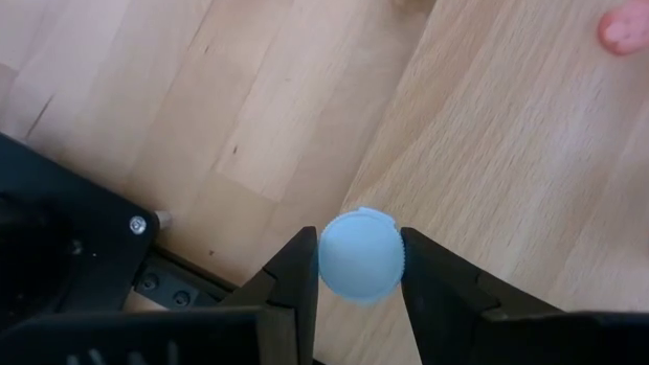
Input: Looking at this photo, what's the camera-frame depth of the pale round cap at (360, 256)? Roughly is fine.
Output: Roughly 4 inches.
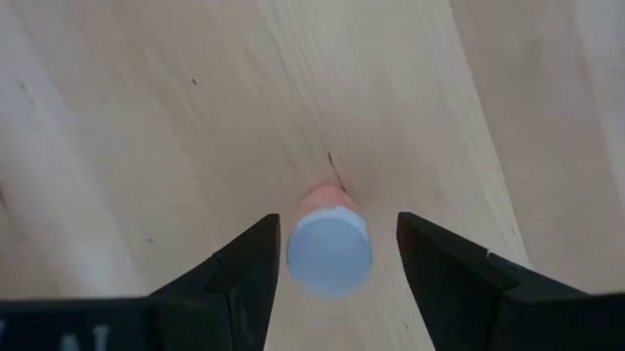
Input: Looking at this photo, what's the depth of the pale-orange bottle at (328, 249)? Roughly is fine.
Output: Roughly 4 inches.
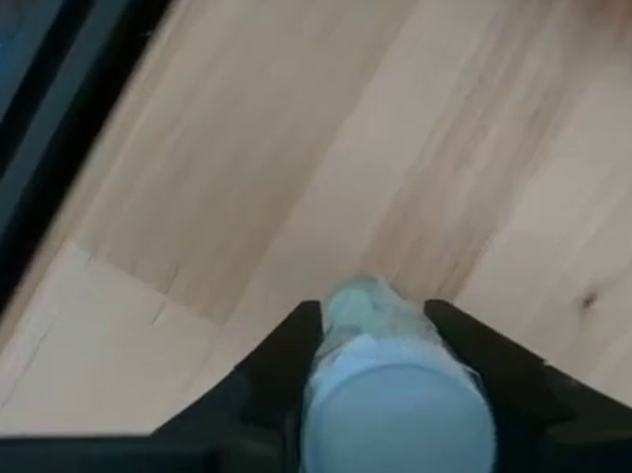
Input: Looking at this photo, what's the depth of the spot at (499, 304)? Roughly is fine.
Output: Roughly 5 inches.
